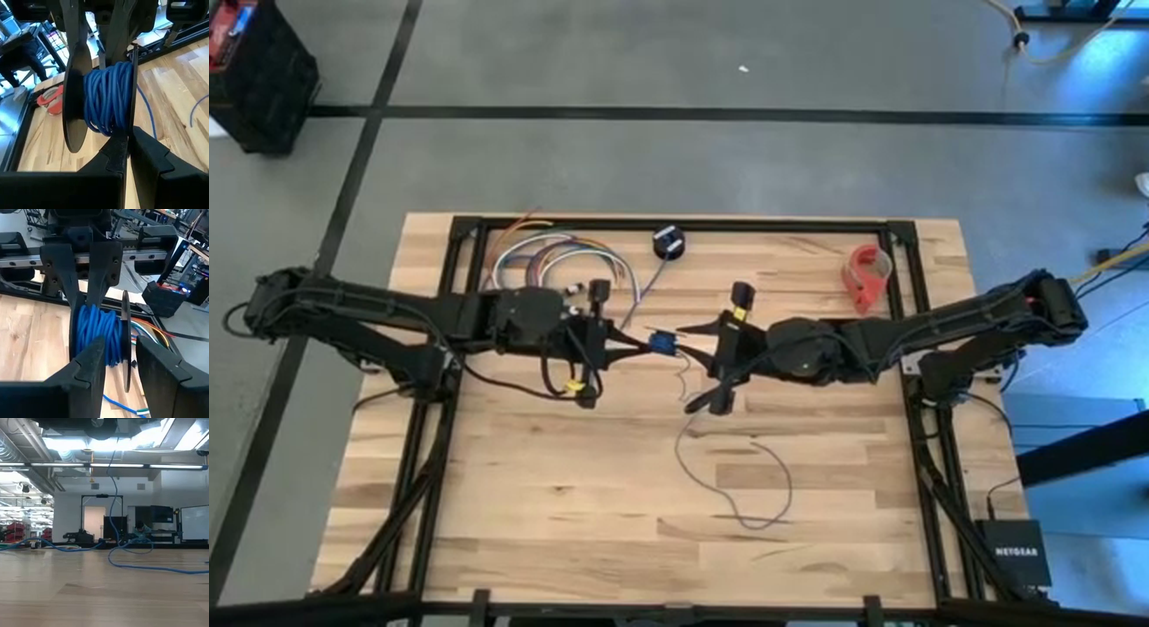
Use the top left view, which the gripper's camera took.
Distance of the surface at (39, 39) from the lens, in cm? 218.6 cm
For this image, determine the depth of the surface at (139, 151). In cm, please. 8.0 cm
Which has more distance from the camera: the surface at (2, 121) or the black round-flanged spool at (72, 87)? The surface at (2, 121)
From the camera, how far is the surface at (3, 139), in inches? 90.5 in
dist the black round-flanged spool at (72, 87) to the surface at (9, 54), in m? 2.816 m
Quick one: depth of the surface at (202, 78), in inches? 18.3 in
